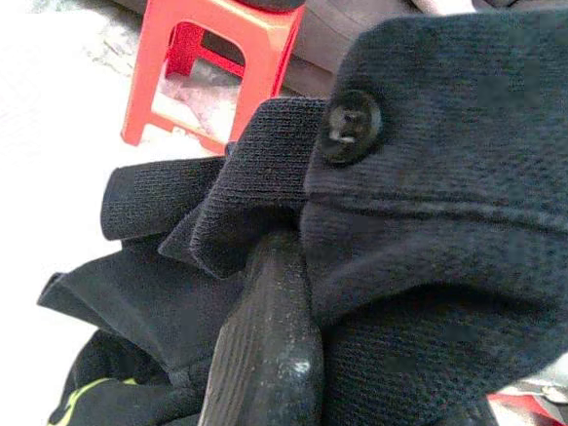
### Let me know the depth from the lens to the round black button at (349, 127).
roughly 6.1 centimeters

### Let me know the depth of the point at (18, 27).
roughly 105.4 centimeters

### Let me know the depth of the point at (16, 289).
roughly 72.2 centimeters

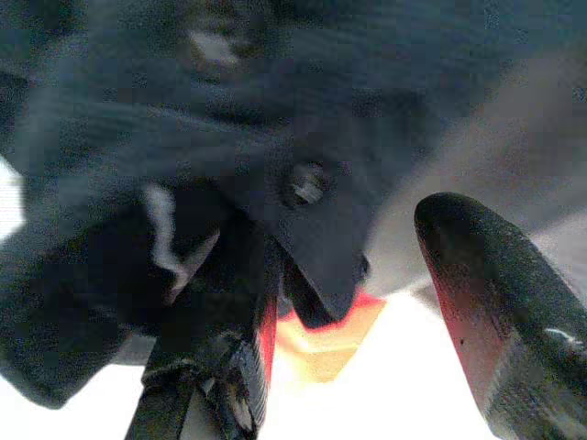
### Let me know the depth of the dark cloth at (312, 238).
roughly 8.2 centimeters

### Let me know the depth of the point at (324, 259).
roughly 8.4 centimeters

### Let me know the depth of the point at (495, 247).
roughly 6.7 centimeters

